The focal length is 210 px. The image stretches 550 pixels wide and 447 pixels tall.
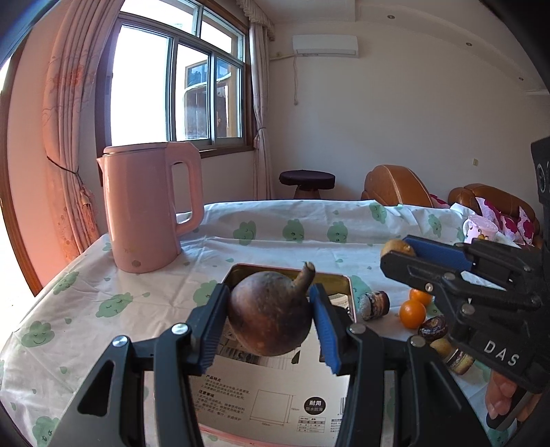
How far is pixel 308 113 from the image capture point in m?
2.185

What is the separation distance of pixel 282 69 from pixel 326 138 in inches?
42.15

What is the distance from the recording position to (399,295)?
0.258 m

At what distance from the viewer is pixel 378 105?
1.868 metres

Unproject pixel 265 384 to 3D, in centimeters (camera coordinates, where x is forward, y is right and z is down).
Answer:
(15.9, -0.4, 13.8)

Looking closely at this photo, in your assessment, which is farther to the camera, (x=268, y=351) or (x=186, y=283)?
(x=186, y=283)

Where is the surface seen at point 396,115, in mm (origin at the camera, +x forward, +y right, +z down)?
(1845, 1498, -1415)

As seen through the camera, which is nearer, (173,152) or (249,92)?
(173,152)

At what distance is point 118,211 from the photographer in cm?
27.3

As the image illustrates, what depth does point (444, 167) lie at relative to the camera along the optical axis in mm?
1848

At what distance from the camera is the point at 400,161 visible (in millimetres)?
2061

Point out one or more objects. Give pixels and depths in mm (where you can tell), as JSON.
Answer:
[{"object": "tall pink kettle", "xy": [148, 210], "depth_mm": 297}, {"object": "dark wrinkled fruit", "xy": [434, 326], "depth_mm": 171}, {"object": "small pink printed cup", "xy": [480, 230]}, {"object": "large round brown fruit", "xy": [270, 316], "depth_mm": 94}, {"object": "open rectangular tin", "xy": [339, 280], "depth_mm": 243}]

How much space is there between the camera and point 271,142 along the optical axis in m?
2.439

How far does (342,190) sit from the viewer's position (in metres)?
2.442

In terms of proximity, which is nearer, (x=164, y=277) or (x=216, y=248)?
(x=164, y=277)

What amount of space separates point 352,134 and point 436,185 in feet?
4.160

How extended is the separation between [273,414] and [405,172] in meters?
1.649

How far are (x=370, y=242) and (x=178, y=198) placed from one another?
1271 millimetres
